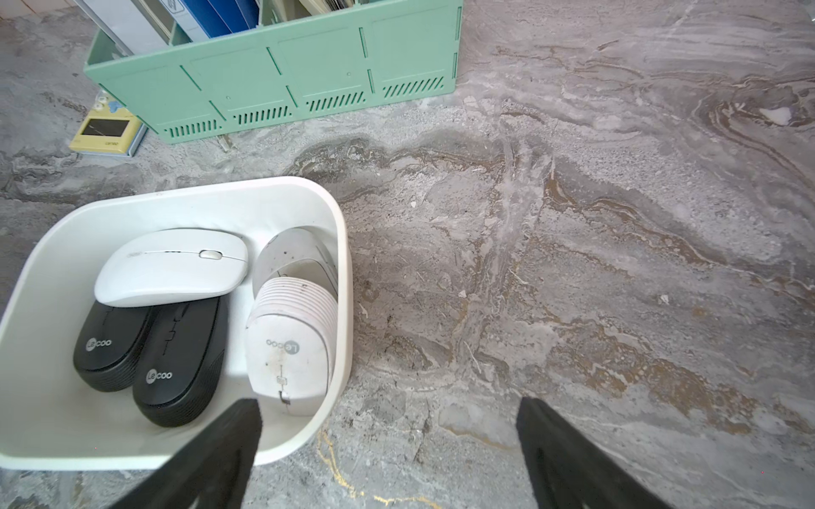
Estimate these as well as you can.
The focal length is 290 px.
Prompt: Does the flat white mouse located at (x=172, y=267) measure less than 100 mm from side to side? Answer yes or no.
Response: Yes.

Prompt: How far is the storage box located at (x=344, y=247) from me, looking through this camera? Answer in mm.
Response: 183 mm.

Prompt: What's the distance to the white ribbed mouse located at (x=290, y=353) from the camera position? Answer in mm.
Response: 173 mm.

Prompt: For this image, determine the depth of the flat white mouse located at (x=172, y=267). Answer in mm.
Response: 223 mm.

